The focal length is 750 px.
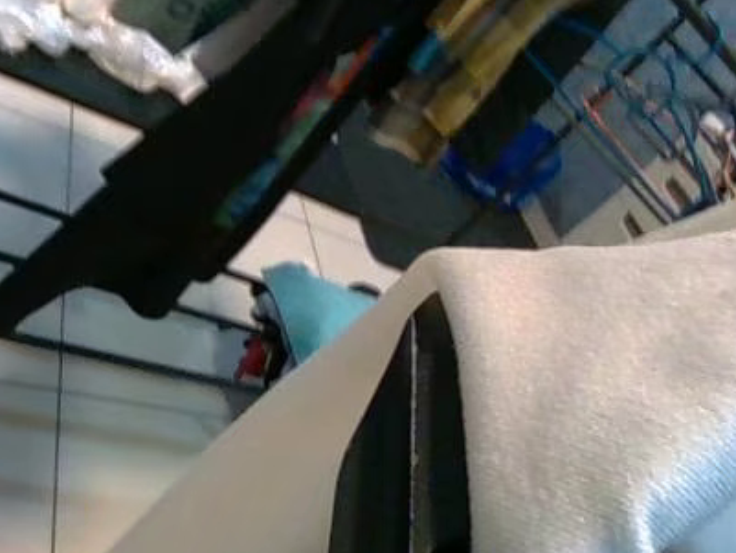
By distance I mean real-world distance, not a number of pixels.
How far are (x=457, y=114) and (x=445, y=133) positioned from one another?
25mm

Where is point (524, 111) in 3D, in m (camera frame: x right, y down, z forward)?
(0.188, -0.198, 0.870)

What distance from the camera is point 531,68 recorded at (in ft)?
2.772

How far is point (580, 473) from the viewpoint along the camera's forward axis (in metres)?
0.066

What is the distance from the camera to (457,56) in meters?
0.778

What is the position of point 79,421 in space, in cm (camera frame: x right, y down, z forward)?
(-36.7, 18.4, 99.3)

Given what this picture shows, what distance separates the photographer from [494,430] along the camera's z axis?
72 mm

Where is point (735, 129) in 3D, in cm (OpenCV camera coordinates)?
(46.9, -18.7, 90.8)

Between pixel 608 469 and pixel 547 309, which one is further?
pixel 547 309

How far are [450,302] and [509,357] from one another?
0.052 ft

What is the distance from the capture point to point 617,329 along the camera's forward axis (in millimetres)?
80

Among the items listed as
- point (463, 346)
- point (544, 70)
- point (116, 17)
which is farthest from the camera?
point (544, 70)

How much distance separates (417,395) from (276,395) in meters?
0.064

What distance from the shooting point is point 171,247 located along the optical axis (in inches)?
32.34

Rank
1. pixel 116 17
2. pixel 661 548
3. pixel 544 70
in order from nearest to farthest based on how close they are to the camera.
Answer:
1. pixel 661 548
2. pixel 116 17
3. pixel 544 70

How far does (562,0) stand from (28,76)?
91.6 cm

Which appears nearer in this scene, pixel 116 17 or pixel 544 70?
pixel 116 17

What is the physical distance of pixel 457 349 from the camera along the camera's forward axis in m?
0.085

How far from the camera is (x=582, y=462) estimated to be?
66 millimetres

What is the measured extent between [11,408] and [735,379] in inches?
39.59

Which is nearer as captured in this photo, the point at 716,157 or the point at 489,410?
the point at 489,410

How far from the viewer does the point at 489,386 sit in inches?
3.01
